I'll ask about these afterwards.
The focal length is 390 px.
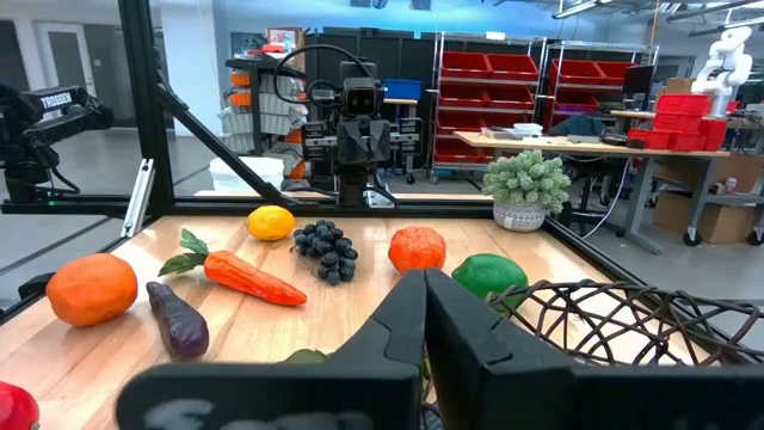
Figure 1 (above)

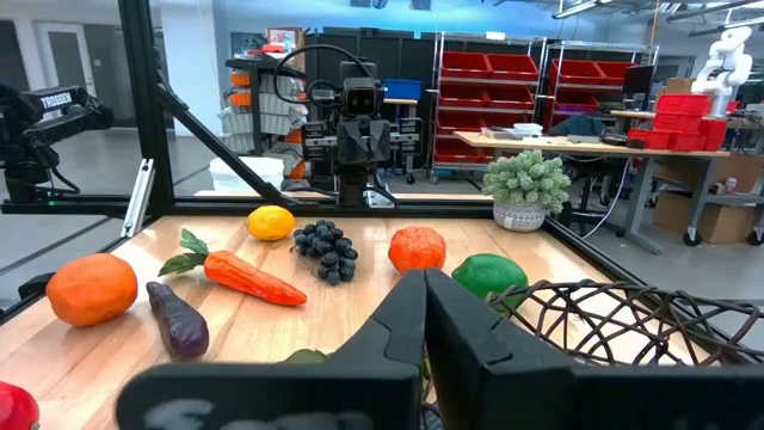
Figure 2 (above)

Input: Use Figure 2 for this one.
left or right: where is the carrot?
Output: Left
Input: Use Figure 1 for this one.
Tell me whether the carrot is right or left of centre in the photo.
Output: Left
